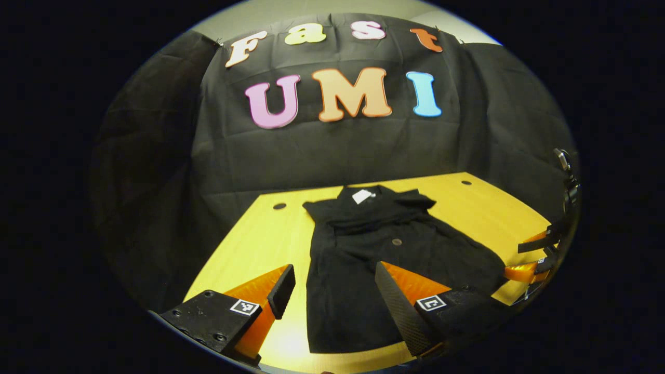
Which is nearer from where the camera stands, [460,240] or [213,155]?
[460,240]

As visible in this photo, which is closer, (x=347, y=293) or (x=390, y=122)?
(x=347, y=293)

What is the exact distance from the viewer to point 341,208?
0.44 m

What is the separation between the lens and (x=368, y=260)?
10.63 inches

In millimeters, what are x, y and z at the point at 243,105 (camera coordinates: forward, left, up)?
(643, 452, 483)

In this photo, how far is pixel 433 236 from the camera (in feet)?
0.97

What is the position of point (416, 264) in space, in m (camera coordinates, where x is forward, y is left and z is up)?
(0.243, -0.152, -0.155)

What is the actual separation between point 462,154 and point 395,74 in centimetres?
60.8

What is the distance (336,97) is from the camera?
63.3 cm

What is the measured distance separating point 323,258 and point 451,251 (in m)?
0.26

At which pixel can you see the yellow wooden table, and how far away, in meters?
[249, 243], 0.360 meters

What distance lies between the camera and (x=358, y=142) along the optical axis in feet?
2.34

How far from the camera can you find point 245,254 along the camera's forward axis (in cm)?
32.2

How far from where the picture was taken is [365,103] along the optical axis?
64.0 cm

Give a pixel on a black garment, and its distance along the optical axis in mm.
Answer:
(374, 249), 295 mm

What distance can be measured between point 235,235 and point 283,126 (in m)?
0.56

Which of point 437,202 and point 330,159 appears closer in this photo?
point 437,202

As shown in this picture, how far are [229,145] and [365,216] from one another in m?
0.77

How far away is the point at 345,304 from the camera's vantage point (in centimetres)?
19.4
